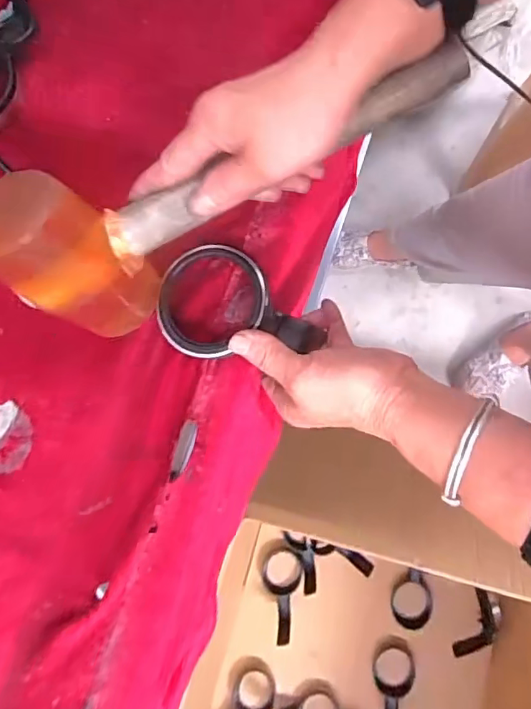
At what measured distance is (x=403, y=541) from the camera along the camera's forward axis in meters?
0.658

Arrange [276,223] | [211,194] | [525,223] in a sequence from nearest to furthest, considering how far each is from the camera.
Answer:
[211,194] → [276,223] → [525,223]

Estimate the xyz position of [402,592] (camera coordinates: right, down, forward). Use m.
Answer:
(0.266, 0.389, 1.030)

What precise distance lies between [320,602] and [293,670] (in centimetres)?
11.6

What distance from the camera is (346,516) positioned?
0.673 m

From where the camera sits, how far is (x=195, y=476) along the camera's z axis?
0.350 meters

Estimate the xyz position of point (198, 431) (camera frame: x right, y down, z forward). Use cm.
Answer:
(-3.7, 3.6, 34.8)

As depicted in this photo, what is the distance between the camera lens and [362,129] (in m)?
0.249

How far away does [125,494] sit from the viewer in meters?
0.354

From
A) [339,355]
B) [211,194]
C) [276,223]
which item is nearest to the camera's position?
[211,194]

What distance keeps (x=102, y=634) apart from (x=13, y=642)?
4.9 cm

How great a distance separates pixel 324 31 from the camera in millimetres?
207

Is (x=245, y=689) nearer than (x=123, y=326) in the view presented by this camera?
No

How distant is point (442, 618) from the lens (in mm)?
1037

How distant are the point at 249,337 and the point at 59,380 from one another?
0.437ft

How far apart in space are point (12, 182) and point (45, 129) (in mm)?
151

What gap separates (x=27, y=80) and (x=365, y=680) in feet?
3.492

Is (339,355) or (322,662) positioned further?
(322,662)

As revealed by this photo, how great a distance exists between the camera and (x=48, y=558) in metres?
0.363

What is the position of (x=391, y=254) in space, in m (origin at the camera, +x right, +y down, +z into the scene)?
(0.264, -0.216, 0.960)

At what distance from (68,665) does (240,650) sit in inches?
30.85

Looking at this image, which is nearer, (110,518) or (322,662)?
(110,518)

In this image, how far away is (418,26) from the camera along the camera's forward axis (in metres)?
0.187
